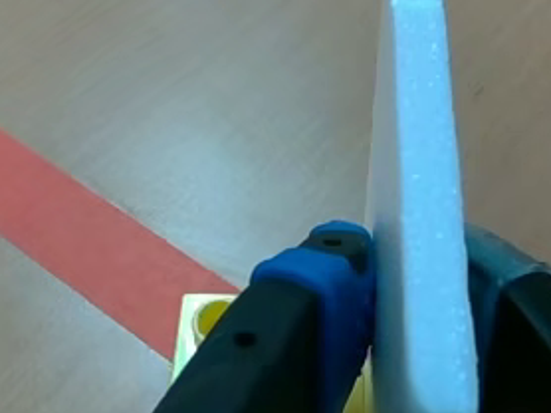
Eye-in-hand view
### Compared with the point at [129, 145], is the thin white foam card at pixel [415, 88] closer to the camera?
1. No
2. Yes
2.

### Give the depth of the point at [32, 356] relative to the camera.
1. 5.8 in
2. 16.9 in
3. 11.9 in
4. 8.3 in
1.

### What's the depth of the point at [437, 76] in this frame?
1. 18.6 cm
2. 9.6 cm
2.

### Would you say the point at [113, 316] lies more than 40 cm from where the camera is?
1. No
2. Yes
1.

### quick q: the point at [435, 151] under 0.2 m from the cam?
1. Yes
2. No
1.

